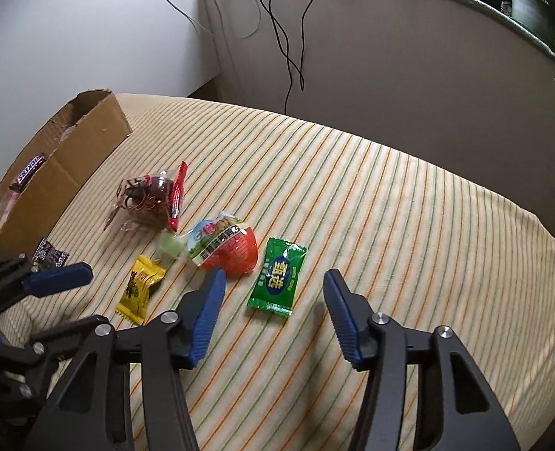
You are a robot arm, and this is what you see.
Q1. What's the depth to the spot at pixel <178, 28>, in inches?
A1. 14.3 inches

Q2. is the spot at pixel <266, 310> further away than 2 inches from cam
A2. yes

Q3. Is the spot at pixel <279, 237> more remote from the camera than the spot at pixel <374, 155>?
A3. no

